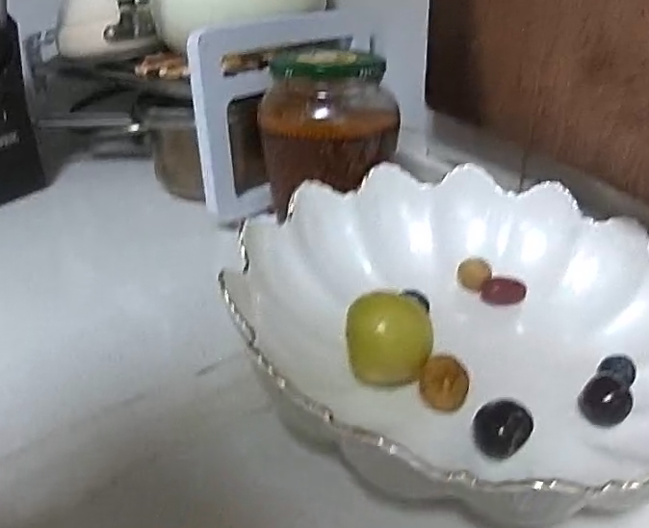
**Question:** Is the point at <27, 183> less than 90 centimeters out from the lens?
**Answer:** yes

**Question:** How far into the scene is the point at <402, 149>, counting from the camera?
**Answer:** 54.9 centimeters

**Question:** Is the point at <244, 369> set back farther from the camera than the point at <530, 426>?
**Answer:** yes

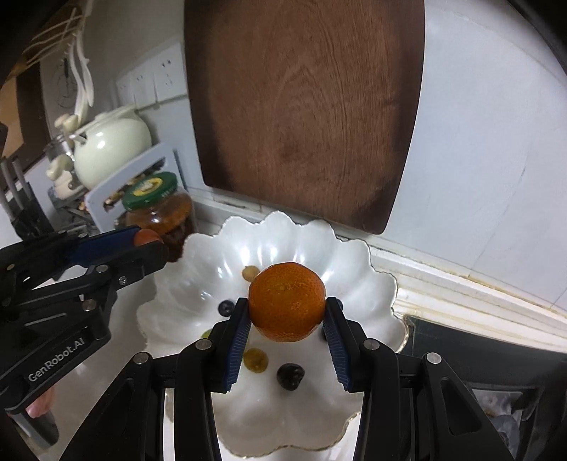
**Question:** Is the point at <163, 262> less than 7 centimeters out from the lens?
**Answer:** no

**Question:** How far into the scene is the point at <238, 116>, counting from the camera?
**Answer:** 21.6 centimeters

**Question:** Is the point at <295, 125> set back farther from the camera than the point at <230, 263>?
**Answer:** no

